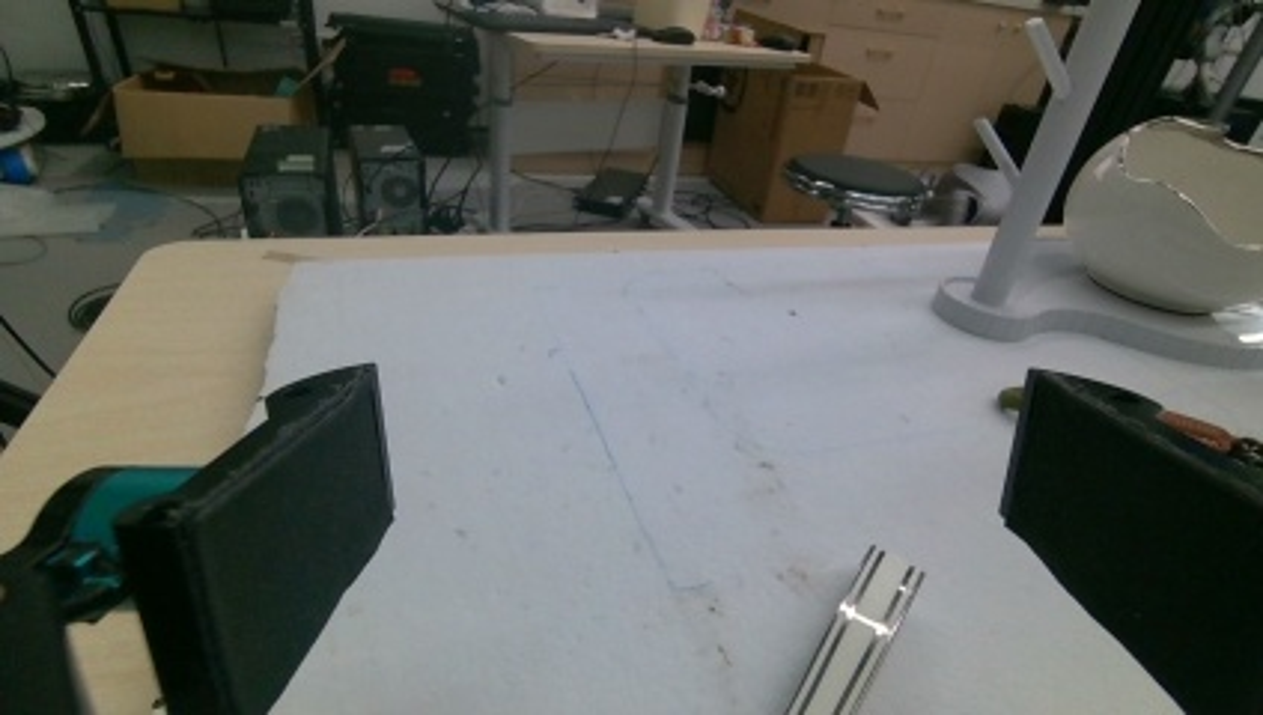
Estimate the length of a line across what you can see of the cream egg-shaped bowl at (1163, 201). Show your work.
Real span ≈ 12.5 cm
Edges: (1163, 120), (1163, 308)
Span in the image = 308 - 120 = 188 px
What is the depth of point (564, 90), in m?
2.124
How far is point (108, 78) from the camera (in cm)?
241.9
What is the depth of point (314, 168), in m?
1.359
